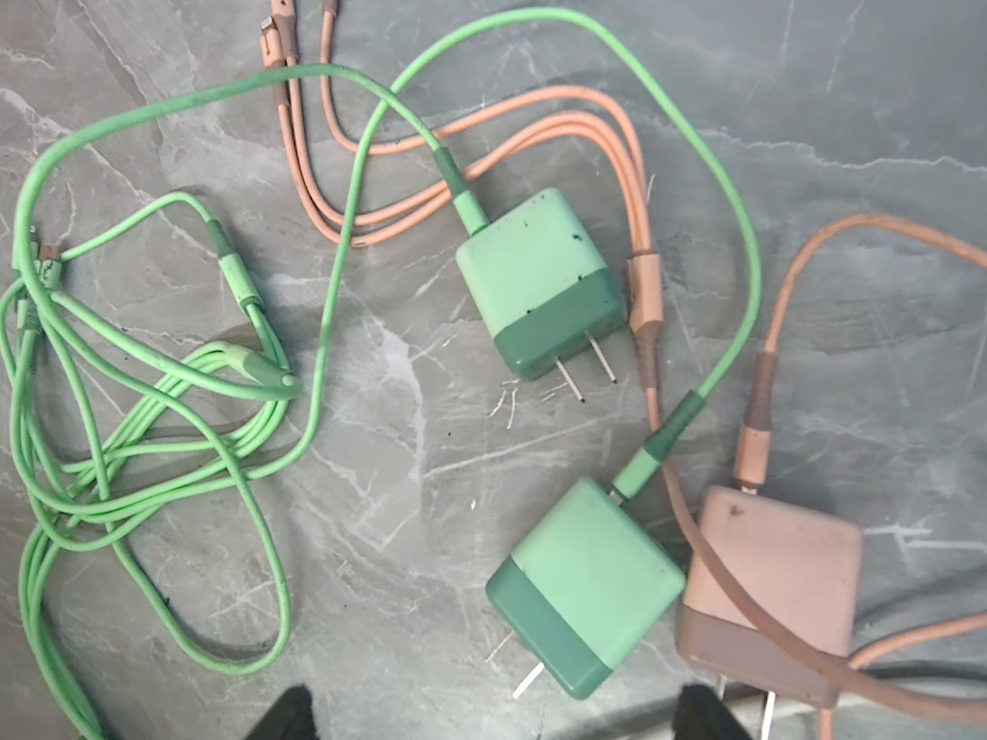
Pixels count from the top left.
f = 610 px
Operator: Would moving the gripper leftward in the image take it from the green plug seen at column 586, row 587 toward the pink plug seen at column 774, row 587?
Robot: No.
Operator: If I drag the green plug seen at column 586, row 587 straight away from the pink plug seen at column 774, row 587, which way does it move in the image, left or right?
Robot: Left.
